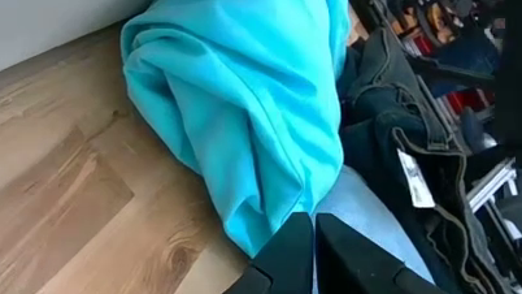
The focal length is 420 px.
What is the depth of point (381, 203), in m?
0.229
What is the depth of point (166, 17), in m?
0.158
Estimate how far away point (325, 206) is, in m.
0.205
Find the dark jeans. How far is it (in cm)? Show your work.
Position in the image: (391, 124)
Opposite edges: (388, 207), (465, 162)
Apparent size = √((465 − 388)² + (207 − 162)²) = 89 px
Actual size ≈ 4.9 cm
Depth = focal length × actual size / apparent size = 420 × 4.9 / 89 = 23.1 cm
